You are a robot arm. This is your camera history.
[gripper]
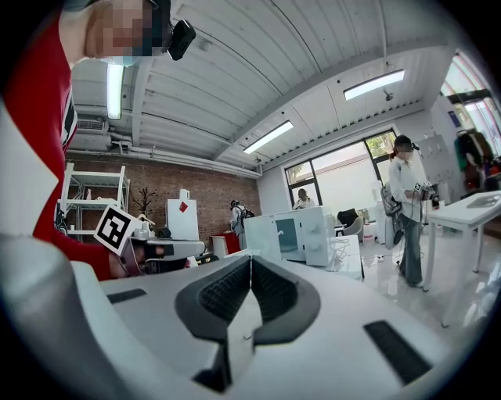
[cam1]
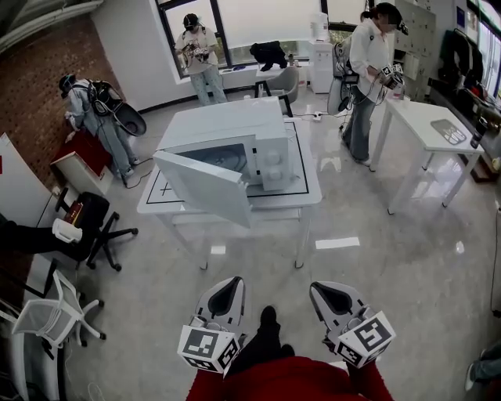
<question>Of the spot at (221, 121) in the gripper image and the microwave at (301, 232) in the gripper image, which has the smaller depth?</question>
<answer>microwave at (301, 232) in the gripper image</answer>
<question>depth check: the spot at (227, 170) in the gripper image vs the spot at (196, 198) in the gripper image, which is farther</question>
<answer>spot at (227, 170) in the gripper image</answer>
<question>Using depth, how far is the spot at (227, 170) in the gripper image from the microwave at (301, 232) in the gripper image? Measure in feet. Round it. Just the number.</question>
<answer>10</answer>
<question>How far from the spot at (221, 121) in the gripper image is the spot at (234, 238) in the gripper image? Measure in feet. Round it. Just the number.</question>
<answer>8</answer>
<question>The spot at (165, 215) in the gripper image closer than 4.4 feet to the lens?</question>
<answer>nope</answer>
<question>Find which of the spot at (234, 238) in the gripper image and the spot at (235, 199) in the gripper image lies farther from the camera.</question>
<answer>spot at (235, 199) in the gripper image</answer>
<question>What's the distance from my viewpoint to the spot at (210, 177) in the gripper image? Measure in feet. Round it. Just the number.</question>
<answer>10</answer>
